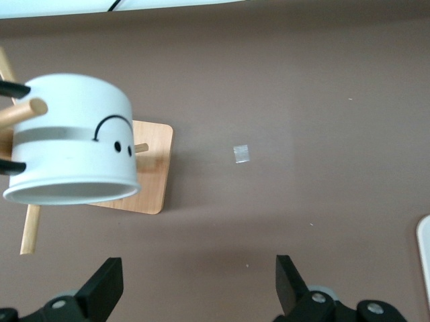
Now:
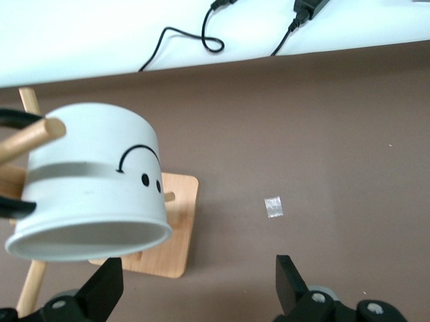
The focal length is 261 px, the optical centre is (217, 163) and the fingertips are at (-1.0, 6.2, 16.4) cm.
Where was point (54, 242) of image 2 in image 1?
[43, 193]
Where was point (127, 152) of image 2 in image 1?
[101, 123]
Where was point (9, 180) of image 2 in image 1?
[0, 139]
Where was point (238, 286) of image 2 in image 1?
[209, 220]
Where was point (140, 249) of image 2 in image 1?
[118, 198]
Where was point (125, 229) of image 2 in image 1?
[102, 186]
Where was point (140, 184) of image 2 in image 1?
[113, 150]
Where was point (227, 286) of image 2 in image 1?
[199, 220]
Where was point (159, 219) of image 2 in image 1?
[129, 179]
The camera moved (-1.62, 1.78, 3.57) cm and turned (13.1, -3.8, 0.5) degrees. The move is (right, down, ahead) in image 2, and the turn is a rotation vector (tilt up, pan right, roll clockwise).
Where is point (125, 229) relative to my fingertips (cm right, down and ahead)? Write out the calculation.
Same point in image 1: (102, 186)
Lens distortion: small, but the shift is too small to rely on once the turn is undone
Depth ≈ 17.5 cm
Right of the camera = (x - centre x) · depth / focal length = (125 - 217) · 17.5 / 261 = -6.2 cm
Down from the camera = (y - centre y) · depth / focal length = (229 - 163) · 17.5 / 261 = 4.4 cm
From the fingertips = (right, down, depth) - fingertips = (-6.2, 4.4, 17.5) - (-1.0, 6.2, 16.4) = (-5.2, -1.8, 1.1) cm
Between the fingers? no
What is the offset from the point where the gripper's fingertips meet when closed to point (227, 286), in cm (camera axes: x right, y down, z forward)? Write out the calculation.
Same point in image 1: (199, 220)
Lens distortion: small
Corrected for the turn = (199, 220) rotated by (-13.1, 3.8, -0.5) degrees = (216, 287)
Shift in x = 216 - 227 = -11 px
Pixels from centre = 216 - 217 = -1 px
Depth = (focal length · move right - pixels from centre · move ahead) / shift = (261 · (-1.62) - (-1) · 3.57) / (-11) = (-422.82 - (-3.57)) / (-11) = -419.25 / (-11) = 38.1 cm
Right of the camera = (x - centre x) · depth / focal length = (227 - 217) · 38.1 / 261 = 1.5 cm
Down from the camera = (y - centre y) · depth / focal length = (286 - 163) · 38.1 / 261 = 18.0 cm
From the fingertips = (right, down, depth) - fingertips = (1.5, 18.0, 38.1) - (-1.0, 6.2, 16.4) = (2.5, 11.8, 21.7) cm
Between the fingers? no
